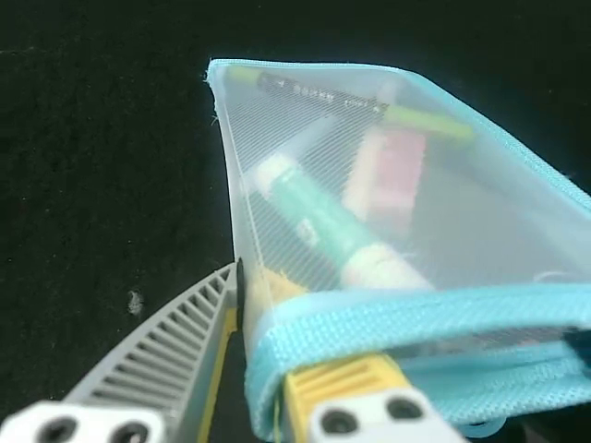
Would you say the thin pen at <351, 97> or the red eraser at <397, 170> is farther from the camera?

The thin pen

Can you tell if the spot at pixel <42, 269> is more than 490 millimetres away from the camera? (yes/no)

No

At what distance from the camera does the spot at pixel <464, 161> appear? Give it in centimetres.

23.6 centimetres

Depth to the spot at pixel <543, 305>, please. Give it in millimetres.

112 millimetres

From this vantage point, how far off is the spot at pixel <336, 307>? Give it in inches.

4.0 inches

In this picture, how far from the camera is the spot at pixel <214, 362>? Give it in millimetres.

105 millimetres

